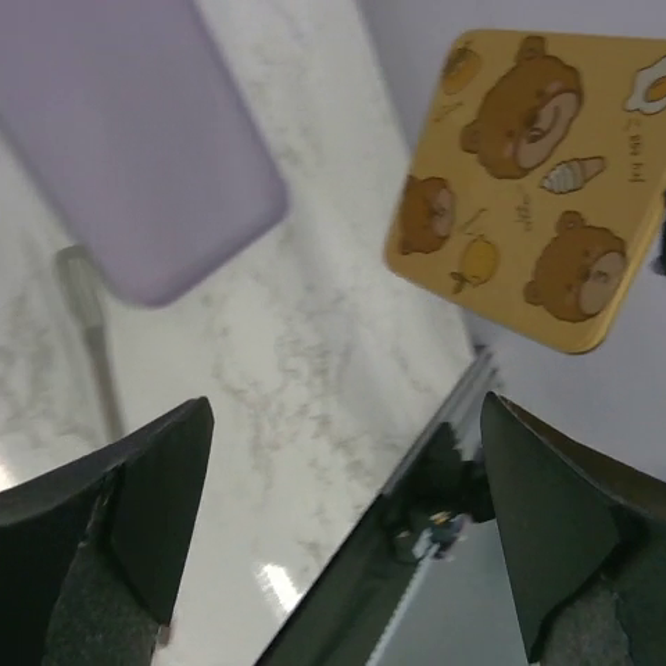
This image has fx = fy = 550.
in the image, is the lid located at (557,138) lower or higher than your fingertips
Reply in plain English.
In the image, the lid located at (557,138) appears higher than the fingertips.
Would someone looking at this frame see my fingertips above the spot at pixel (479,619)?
Yes.
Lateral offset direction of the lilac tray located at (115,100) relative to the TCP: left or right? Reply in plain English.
With the gripper as reference, the lilac tray located at (115,100) sits to the left.
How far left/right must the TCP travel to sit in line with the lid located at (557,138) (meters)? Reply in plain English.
I need to move sideways to line up with the lid located at (557,138), and the move is 0.135m to the right.
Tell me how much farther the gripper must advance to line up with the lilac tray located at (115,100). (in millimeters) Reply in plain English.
To be level with the lilac tray located at (115,100), the gripper must still advance 317mm.
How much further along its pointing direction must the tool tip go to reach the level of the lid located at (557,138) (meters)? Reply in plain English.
Depth-wise, along the approach, the lid located at (557,138) lies in front of the fingers by 0.234m.
